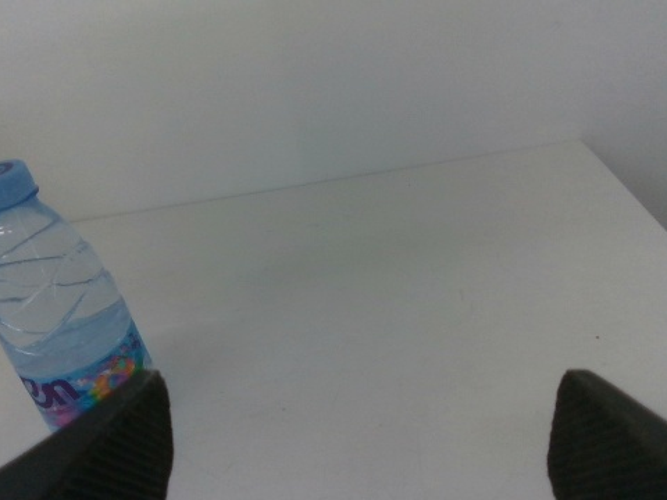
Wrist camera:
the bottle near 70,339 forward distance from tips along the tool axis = 7.4 in
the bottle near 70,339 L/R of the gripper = Left
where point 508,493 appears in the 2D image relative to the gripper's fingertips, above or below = Below
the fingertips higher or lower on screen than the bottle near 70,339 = Lower
